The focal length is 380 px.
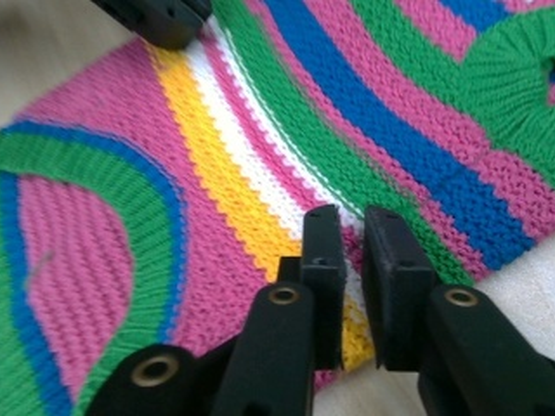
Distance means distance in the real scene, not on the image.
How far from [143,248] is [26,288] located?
0.047 meters

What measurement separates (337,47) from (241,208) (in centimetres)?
6.9

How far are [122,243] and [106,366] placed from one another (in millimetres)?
41

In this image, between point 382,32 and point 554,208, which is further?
point 382,32

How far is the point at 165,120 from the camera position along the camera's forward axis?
0.153 metres

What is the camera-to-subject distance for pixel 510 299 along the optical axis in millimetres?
101

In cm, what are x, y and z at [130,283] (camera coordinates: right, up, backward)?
(-5.0, -2.6, -13.4)

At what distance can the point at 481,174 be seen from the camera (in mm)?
107

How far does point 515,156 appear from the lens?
0.106 m

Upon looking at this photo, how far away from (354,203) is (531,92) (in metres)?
0.066

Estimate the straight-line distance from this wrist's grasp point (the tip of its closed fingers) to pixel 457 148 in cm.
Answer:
4.5

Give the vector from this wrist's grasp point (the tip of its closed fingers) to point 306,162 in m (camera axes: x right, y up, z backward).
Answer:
(-0.009, 0.022, -0.016)

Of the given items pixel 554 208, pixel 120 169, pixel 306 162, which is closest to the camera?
pixel 554 208

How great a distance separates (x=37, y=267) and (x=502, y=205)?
0.159 meters

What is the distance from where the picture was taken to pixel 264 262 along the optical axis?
0.389 feet

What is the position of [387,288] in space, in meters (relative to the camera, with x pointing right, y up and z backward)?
(0.021, -0.015, -0.069)

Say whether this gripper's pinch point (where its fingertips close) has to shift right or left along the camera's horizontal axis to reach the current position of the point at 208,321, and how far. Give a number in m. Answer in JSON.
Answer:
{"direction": "left", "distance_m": 0.040}

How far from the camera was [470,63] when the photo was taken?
12.4 centimetres

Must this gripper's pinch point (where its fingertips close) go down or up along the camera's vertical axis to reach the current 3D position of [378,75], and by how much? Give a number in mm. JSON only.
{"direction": "up", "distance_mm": 55}

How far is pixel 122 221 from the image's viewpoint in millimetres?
142

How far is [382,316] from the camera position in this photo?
0.240 ft

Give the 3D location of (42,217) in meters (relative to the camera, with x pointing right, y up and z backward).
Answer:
(-0.092, -0.004, -0.156)

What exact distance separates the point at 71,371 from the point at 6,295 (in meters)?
0.043

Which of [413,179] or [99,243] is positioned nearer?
[413,179]

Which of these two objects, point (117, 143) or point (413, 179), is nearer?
point (413, 179)

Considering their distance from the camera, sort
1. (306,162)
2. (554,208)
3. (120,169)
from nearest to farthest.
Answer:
(554,208) → (306,162) → (120,169)

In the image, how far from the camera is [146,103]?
0.515ft
